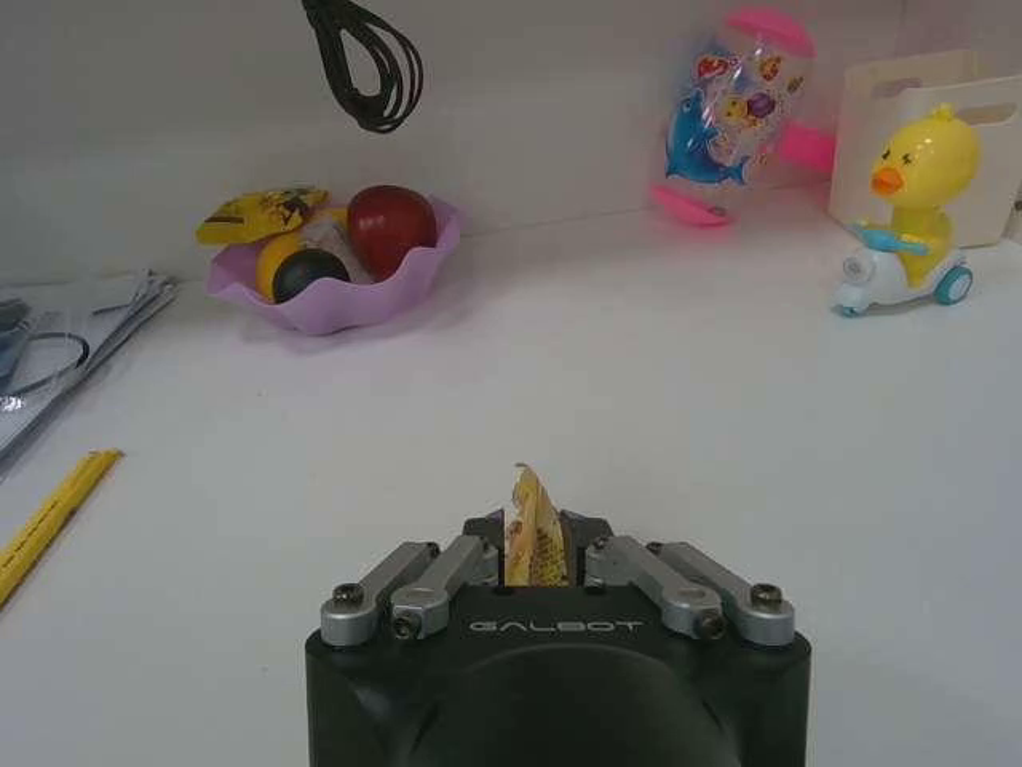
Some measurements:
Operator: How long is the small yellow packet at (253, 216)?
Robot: Approximately 3.7 in.
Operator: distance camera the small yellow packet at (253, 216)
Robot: Approximately 20.9 in.
